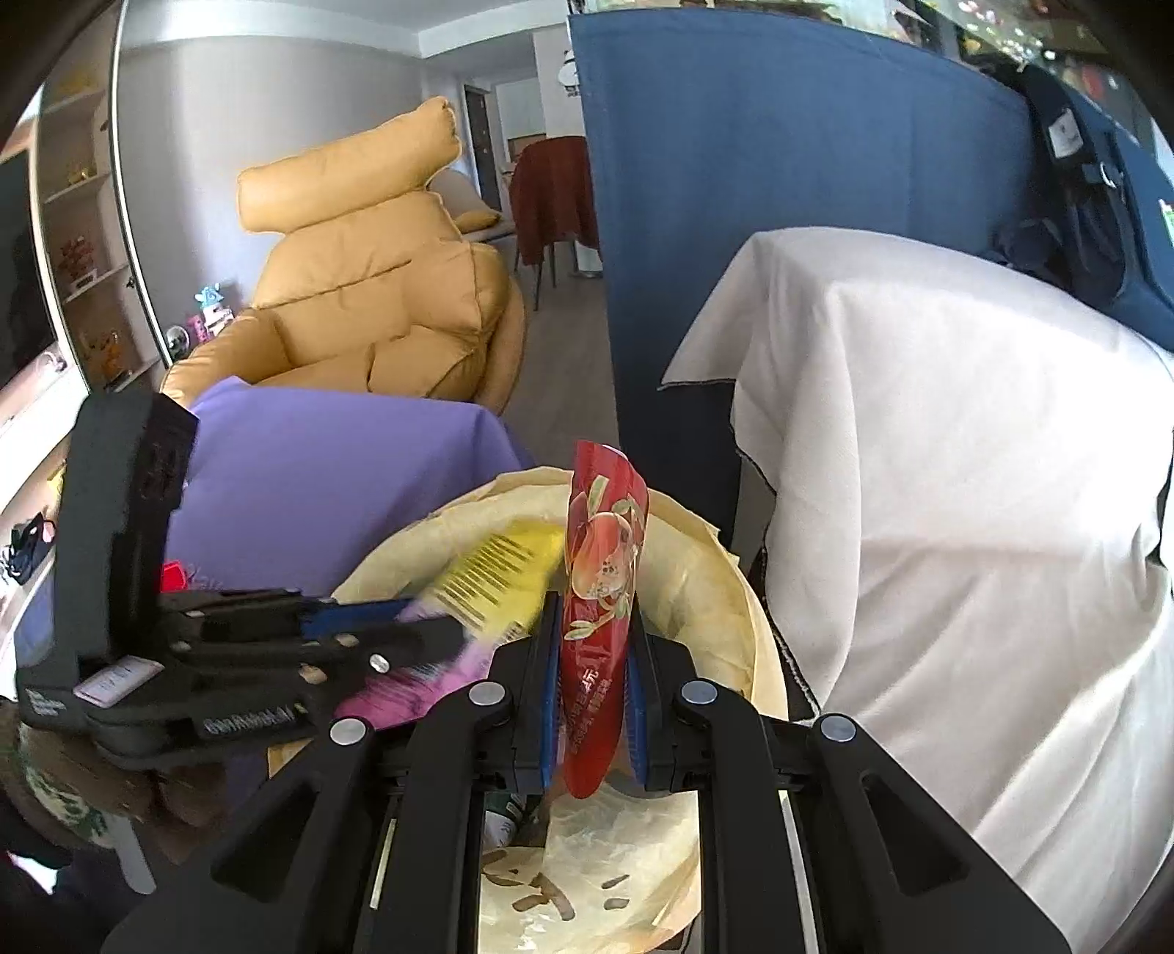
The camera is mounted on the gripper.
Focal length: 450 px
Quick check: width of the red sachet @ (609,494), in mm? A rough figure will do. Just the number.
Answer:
14
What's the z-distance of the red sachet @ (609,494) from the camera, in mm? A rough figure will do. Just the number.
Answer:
103
